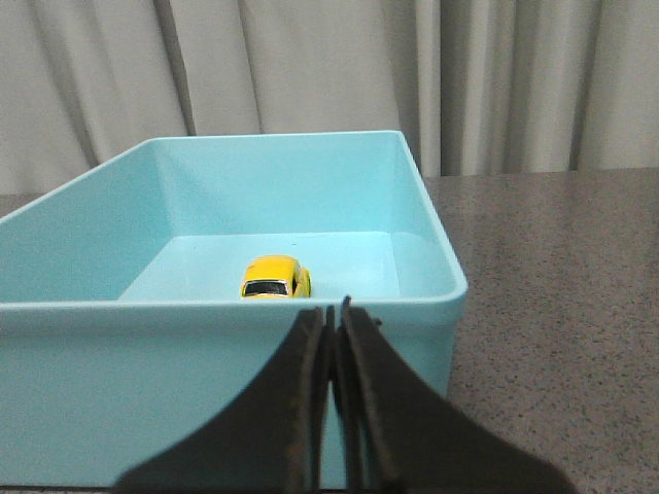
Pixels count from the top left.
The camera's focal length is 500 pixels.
- the spot at (57, 47) depth from viewpoint: 64.7 cm
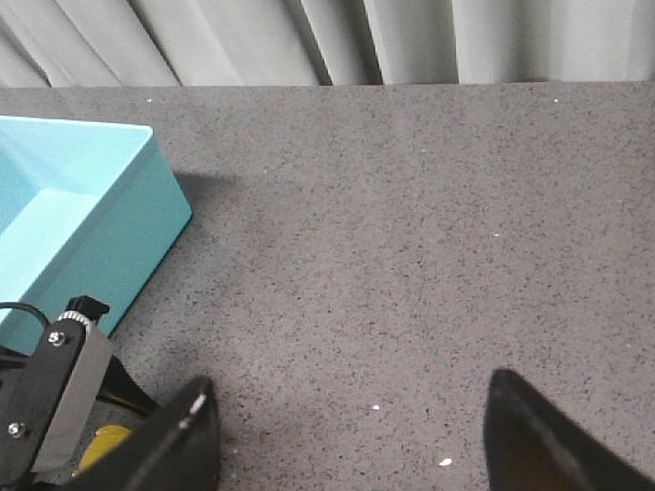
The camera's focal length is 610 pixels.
- the spot at (454, 201) depth from viewpoint: 52.5 cm
